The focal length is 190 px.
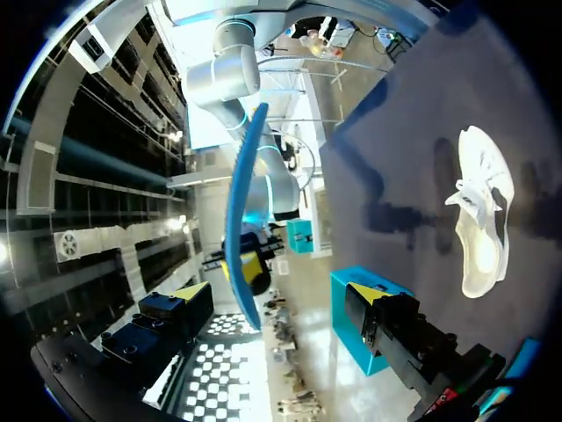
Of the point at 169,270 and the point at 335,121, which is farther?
the point at 169,270

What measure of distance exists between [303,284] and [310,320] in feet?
3.89

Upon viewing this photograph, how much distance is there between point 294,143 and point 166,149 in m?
6.02

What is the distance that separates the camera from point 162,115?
5816mm

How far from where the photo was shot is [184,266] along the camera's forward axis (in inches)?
306.68

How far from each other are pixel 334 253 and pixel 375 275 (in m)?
0.43

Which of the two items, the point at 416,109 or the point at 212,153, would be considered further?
the point at 212,153

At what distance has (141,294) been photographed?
4659 mm

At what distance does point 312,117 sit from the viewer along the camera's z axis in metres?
2.65

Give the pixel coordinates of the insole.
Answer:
[234,220]

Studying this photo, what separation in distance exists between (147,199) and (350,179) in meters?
7.37

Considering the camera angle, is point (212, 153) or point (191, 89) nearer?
point (191, 89)

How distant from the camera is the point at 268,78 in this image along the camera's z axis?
2.73m

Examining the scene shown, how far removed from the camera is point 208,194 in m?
7.99

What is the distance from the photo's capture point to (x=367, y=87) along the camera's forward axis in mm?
1372

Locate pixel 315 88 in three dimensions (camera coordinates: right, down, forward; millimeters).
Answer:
(615, -2157, 2581)

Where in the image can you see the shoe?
(483, 221)

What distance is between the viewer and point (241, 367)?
609.1 centimetres

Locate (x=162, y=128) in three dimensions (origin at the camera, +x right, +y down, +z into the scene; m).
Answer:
(-4.941, -3.667, 6.110)
